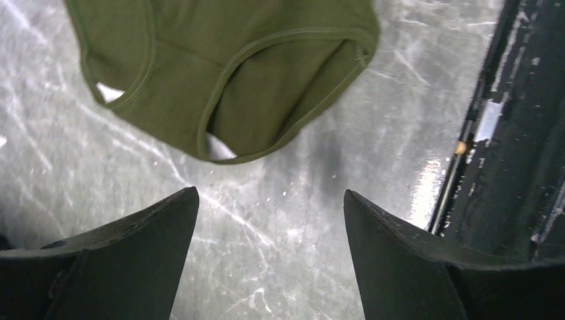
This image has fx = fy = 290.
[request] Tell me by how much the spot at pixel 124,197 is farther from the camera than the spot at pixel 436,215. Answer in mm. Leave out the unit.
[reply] 62
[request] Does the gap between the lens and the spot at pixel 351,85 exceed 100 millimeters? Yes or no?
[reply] yes
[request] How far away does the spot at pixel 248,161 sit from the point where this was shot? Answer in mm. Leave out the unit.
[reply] 246
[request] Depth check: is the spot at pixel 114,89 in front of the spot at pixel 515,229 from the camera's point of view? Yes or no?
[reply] no
